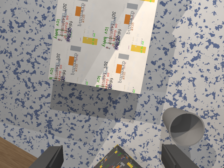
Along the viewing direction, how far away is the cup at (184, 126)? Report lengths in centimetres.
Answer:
42.2 centimetres.
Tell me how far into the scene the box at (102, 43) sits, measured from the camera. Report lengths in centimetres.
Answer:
35.0 centimetres.
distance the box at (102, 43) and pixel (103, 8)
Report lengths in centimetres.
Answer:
7.6 centimetres.
